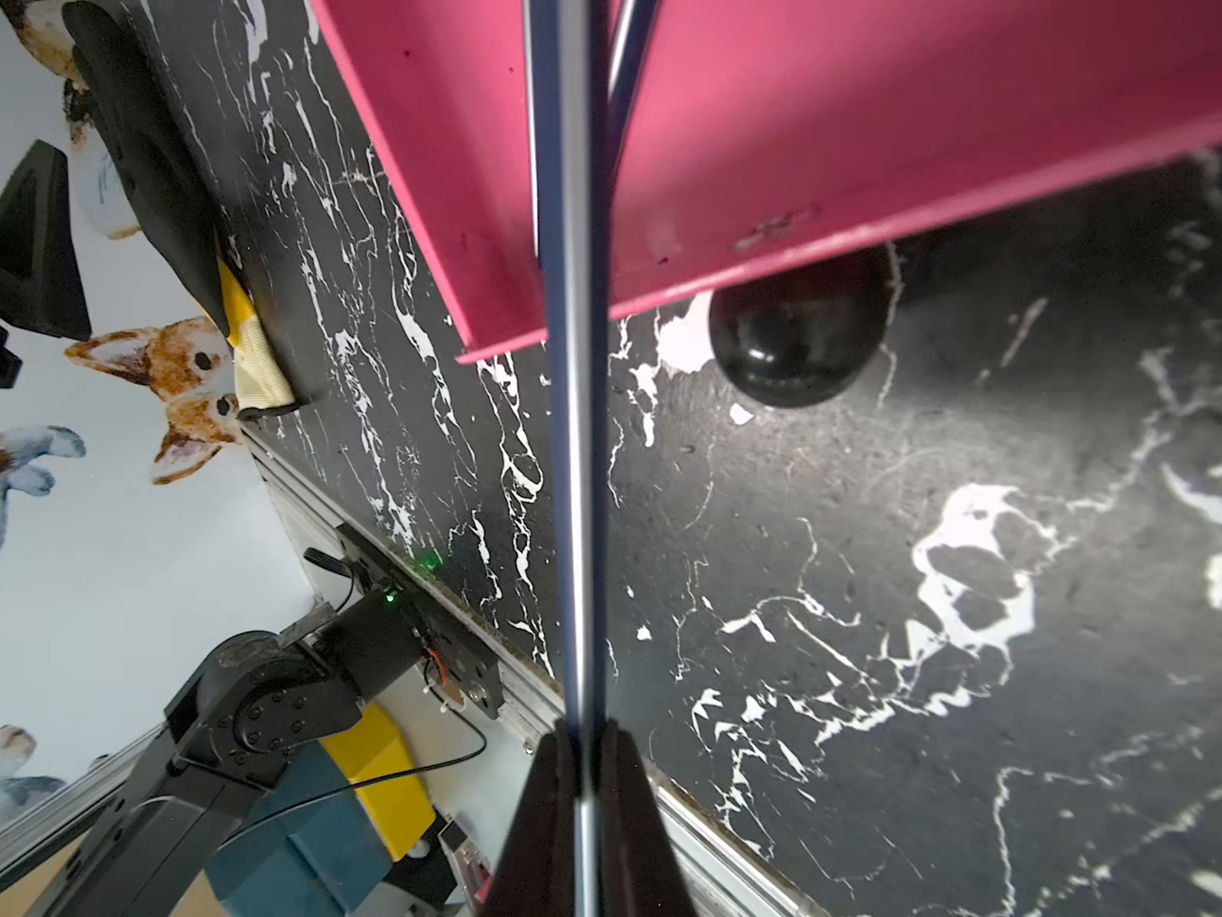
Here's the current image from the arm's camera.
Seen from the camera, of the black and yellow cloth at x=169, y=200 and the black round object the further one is the black and yellow cloth.
